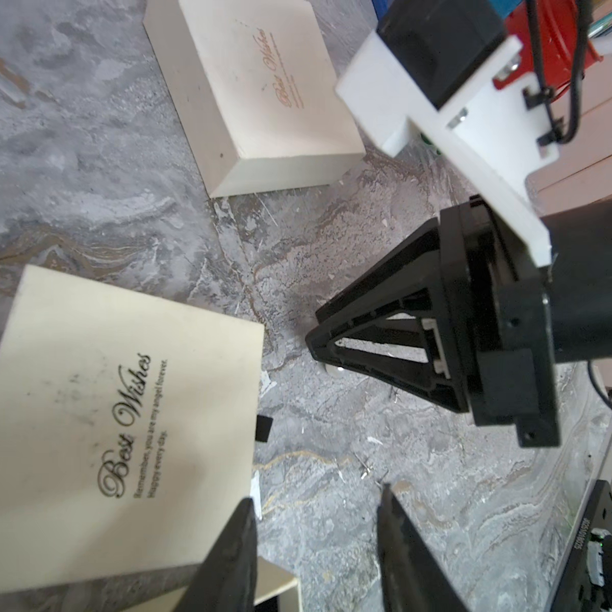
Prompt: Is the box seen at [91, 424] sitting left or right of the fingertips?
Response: left

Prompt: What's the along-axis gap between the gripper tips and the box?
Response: 0.013 m

